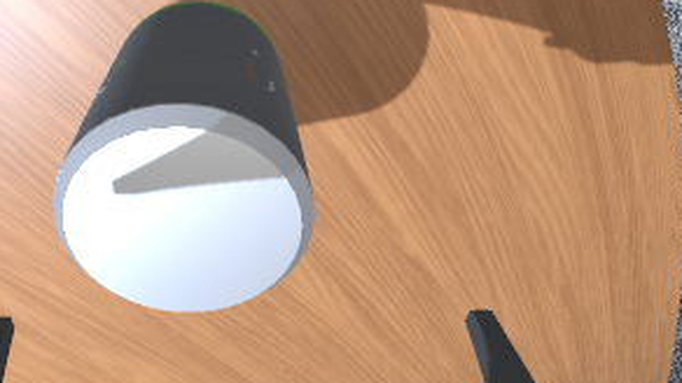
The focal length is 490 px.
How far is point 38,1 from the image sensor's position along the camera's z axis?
175mm

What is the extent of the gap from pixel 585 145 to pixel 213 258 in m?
0.237

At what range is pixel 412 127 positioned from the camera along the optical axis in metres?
0.251

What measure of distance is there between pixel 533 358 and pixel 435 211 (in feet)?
0.709

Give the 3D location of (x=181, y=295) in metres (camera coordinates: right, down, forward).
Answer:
(-0.048, 0.031, 0.142)

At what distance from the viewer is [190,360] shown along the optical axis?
1.105ft

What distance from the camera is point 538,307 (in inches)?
14.26

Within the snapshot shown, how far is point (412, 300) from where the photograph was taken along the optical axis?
332 millimetres

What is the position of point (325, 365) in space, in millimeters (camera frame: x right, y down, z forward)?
(-9, 132, 364)

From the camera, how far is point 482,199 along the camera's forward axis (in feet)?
0.944

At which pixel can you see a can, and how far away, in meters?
[188,166], 0.116 meters

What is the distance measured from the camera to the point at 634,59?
0.246m

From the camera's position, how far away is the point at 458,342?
1.221 ft
